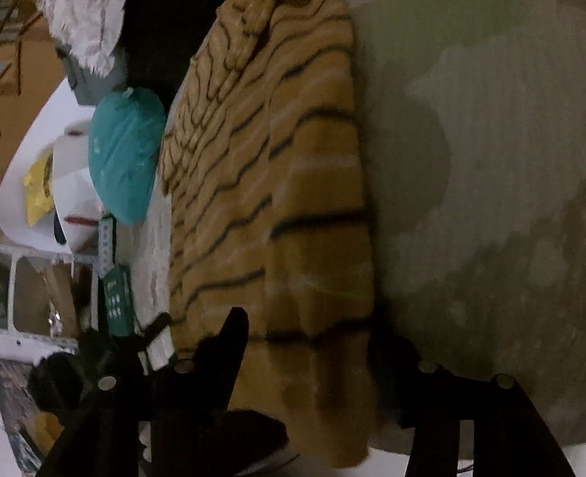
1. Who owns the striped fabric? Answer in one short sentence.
The photo can't show who owns it.
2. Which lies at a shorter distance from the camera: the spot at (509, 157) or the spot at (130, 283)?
the spot at (509, 157)
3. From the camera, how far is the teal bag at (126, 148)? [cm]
56 centimeters
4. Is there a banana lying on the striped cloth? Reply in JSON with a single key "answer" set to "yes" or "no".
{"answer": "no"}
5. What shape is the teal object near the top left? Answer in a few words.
Rounded, roughly oval
